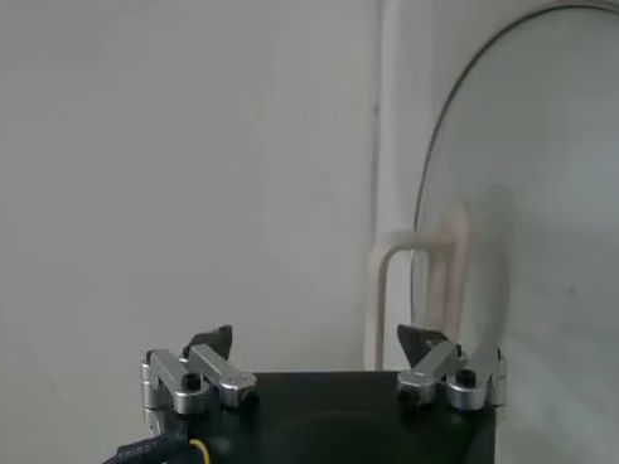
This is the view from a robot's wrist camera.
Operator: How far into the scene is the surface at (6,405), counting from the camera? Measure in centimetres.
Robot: About 58.9 centimetres
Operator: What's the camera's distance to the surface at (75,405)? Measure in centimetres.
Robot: About 59.3 centimetres
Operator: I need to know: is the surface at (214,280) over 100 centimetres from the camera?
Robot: Nope
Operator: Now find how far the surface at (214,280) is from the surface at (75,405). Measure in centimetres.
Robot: About 29.0 centimetres
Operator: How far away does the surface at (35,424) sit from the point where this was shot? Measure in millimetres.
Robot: About 597 millimetres
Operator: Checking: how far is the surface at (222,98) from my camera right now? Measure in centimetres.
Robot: About 51.7 centimetres
